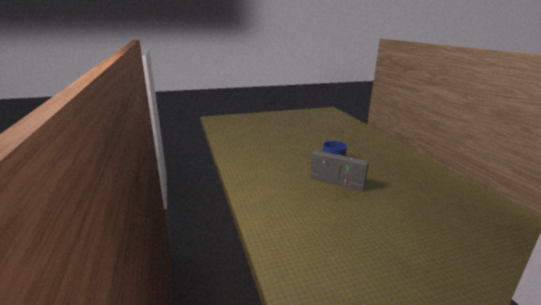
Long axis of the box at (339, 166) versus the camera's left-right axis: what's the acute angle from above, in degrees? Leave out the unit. 29
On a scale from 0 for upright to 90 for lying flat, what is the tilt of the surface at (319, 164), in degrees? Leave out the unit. 0
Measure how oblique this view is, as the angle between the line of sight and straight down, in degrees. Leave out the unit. 67
